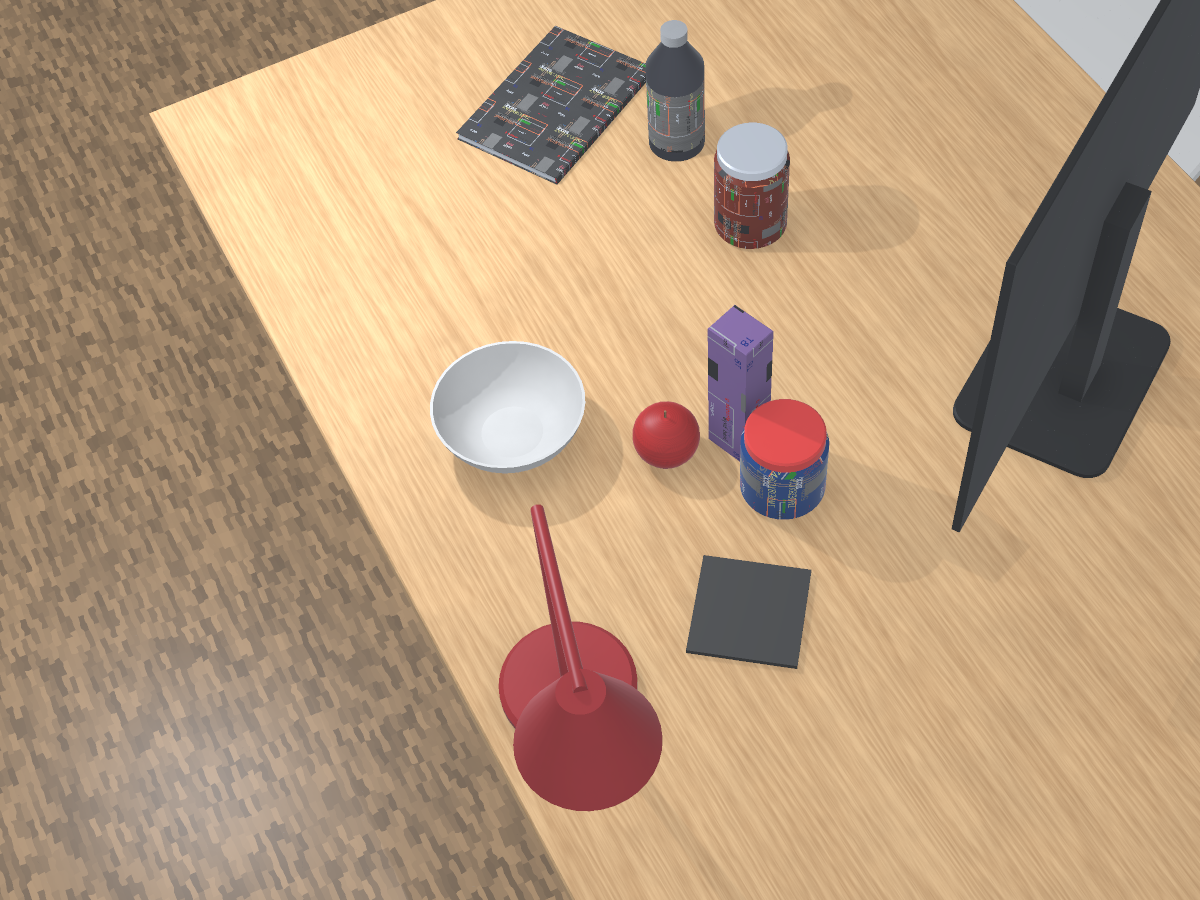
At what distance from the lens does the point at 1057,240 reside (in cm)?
145.3

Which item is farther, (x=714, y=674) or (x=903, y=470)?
(x=903, y=470)

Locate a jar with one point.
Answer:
(784, 459)

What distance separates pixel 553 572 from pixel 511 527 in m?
0.338

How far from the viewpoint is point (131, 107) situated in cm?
349.2

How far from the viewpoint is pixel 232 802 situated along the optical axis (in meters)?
2.655

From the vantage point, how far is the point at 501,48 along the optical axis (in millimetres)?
2219

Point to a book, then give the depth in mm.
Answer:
(554, 104), 2143 mm

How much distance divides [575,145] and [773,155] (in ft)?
0.937

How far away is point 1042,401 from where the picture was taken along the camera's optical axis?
1863 mm

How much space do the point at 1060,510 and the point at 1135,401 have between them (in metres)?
0.156

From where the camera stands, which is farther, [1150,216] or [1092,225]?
[1150,216]

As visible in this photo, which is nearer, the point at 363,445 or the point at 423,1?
the point at 363,445

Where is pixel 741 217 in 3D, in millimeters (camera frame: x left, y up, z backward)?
(-156, 256, -1966)

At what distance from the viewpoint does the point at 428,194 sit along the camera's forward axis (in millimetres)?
2088

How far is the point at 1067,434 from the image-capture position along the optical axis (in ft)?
6.030

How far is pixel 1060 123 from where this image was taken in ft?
6.876

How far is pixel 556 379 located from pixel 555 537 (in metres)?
0.179

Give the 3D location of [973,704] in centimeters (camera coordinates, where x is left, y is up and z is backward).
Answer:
(-35.3, -24.0, -168.5)
